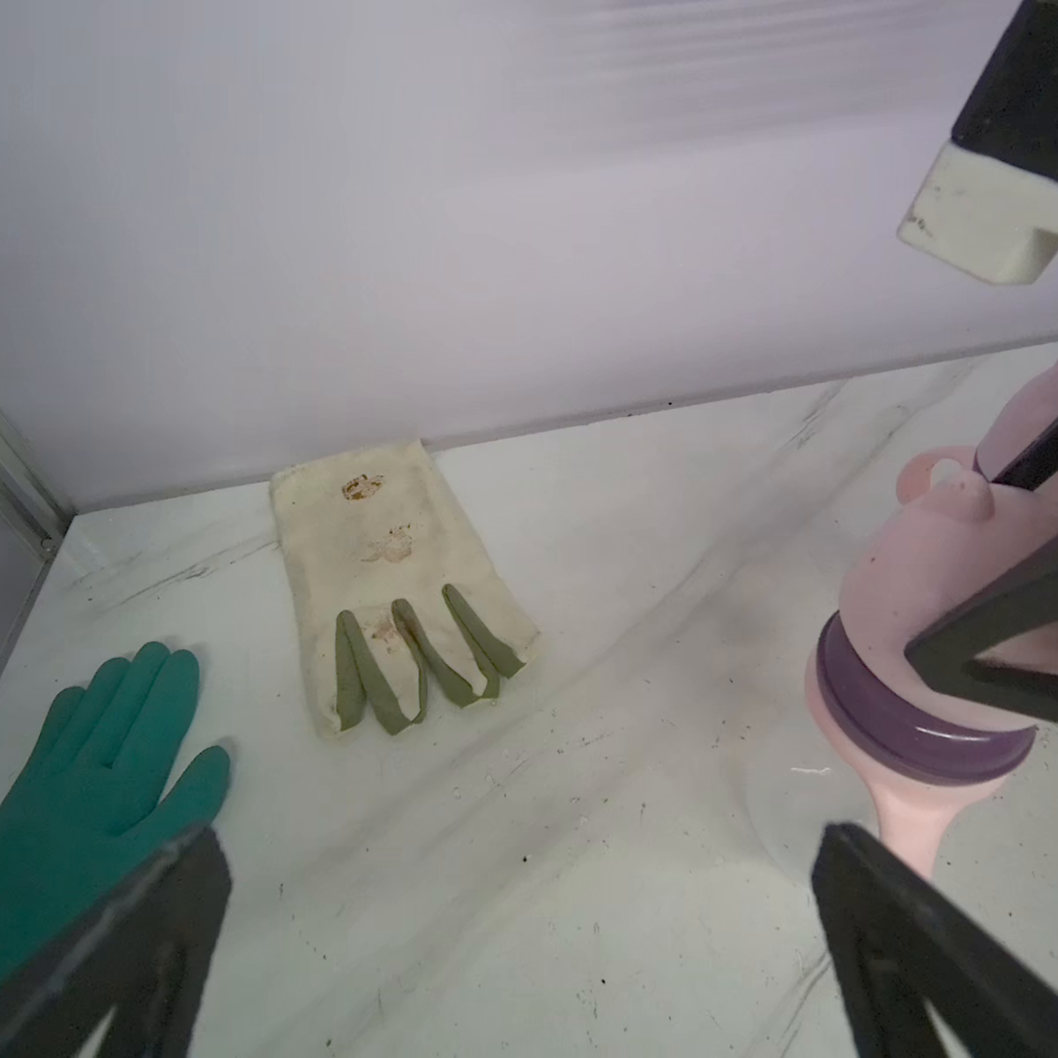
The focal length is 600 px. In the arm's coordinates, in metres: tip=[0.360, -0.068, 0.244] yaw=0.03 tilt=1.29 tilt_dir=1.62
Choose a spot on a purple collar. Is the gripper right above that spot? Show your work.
Purple collar: pixel (890, 716)
Spot straight below the gripper: below the image
Error right in the image ≈ 0.112 m
Error up in the image ≈ 0.067 m
Image right, in the arm's axes = (cos(yaw), sin(yaw)) = (cos(0.03), sin(0.03)) = (1.000, 0.030)
Image up, in the arm's axes = (-sin(yaw), cos(yaw)) = (-0.030, 1.000)
Move = error right × image right + error up × image up = 0.112 × (1.000, 0.030) + 0.067 × (-0.030, 1.000) = (0.110, 0.070) m
Goal = tip + move = (0.360, -0.068) + (0.110, 0.070) = (0.470, 0.002) m
Distance to move = √(0.110² + 0.070²) = 0.130 m
Lined up (within 0.02 m)? 0.130 ≥ 0.02, so no
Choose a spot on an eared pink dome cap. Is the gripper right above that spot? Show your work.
Eared pink dome cap: pixel (916, 566)
Spot straight below the gripper: below the image
Error right in the image ≈ 0.117 m
Error up in the image ≈ 0.090 m
Image right, in the arm's axes = (cos(yaw), sin(yaw)) = (cos(0.03), sin(0.03)) = (1.000, 0.030)
Image up, in the arm's axes = (-sin(yaw), cos(yaw)) = (-0.030, 1.000)
Move = error right × image right + error up × image up = 0.117 × (1.000, 0.030) + 0.090 × (-0.030, 1.000) = (0.114, 0.094) m
Goal = tip + move = (0.360, -0.068) + (0.114, 0.094) = (0.474, 0.026) m
Distance to move = √(0.114² + 0.094²) = 0.148 m
Lined up (within 0.02 m)? 0.148 ≥ 0.02, so no
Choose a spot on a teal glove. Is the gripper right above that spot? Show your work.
Teal glove: pixel (92, 786)
Spot straight below the gripper: below the image
Error right in the image ≈ -0.252 m
Error up in the image ≈ 0.111 m
Image right, in the arm's axes = (cos(yaw), sin(yaw)) = (cos(0.03), sin(0.03)) = (1.000, 0.030)
Image up, in the arm's axes = (-sin(yaw), cos(yaw)) = (-0.030, 1.000)
Move = error right × image right + error up × image up = -0.252 × (1.000, 0.030) + 0.111 × (-0.030, 1.000) = (-0.255, 0.103) m
Goal = tip + move = (0.360, -0.068) + (-0.255, 0.103) = (0.105, 0.035) m
Distance to move = √((-0.255)² + 0.103²) = 0.275 m
Lined up (within 0.02 m)? 0.275 ≥ 0.02, so no
